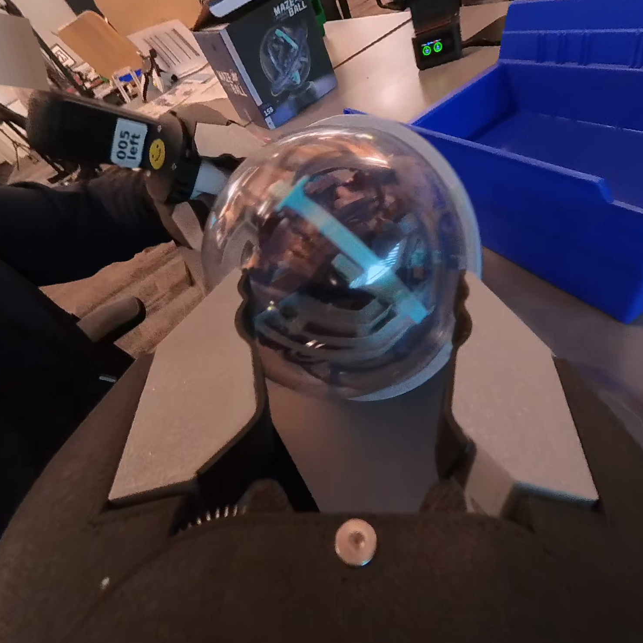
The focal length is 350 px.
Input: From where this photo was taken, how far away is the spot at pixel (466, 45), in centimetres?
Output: Around 53.3 centimetres.
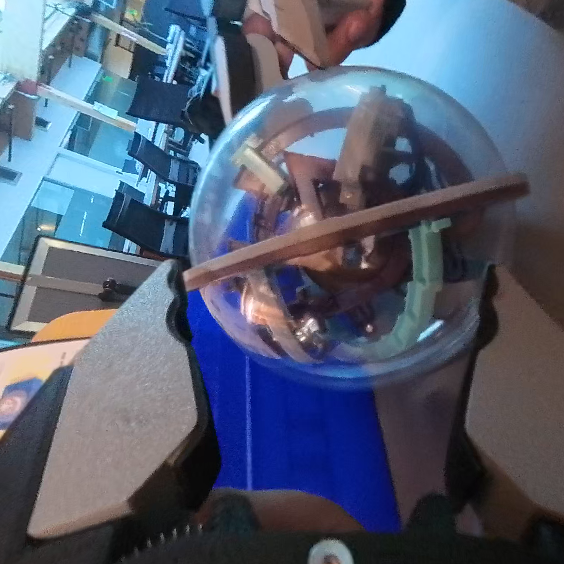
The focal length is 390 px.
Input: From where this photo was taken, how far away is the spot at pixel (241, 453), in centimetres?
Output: Around 39.4 centimetres.
